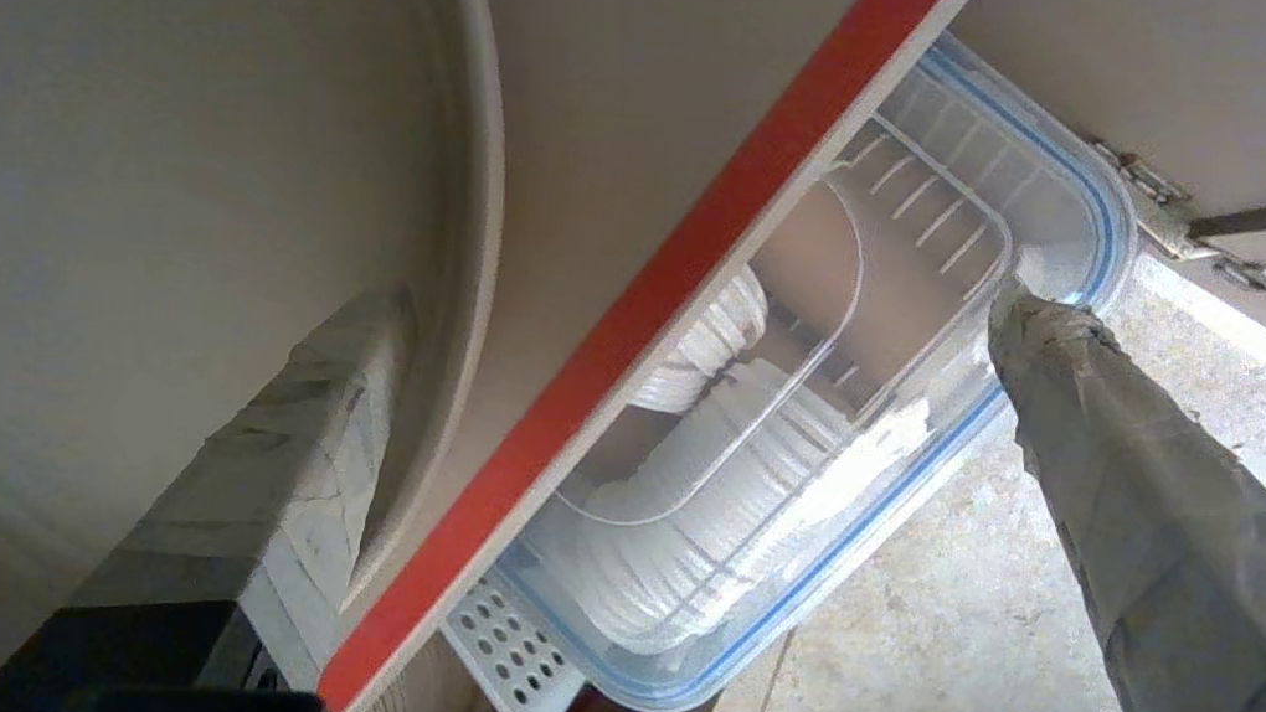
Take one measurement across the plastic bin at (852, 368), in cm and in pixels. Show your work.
Physical size ≈ 30.2 cm
Endpoints: (587, 675), (1062, 126)
Size in pixels = sqrt((1062 - 587)^2 + (675 - 126)^2) = 726 px
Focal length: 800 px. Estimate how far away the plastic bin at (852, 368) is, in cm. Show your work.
Distance from the camera = focal length * physical size / size in pixels = 800 * 30.2 / 726 = 33.3 cm
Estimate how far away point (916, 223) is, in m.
0.332
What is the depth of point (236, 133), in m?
0.171
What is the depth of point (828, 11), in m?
0.122
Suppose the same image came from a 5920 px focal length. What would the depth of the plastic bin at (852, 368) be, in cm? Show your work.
Distance from the camera = focal length * physical size / size in pixels = 5920 * 30.2 / 726 = 246.3 cm
